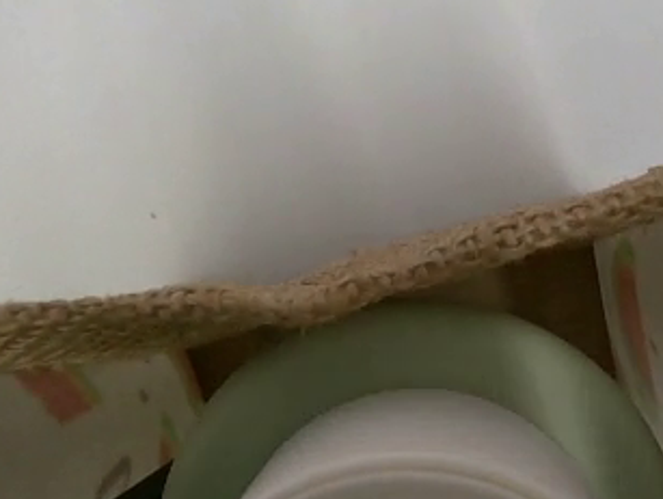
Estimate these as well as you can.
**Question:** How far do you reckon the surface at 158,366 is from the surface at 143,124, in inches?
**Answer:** 3.4 in.

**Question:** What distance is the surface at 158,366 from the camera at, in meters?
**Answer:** 0.210 m.

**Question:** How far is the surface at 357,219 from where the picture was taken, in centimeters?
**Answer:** 25.3 cm.

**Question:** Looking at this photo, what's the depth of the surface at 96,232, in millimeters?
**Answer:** 265 mm.

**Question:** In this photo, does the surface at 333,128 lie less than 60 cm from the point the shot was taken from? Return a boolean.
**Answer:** True

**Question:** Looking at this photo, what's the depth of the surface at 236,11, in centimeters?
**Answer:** 26.3 cm.

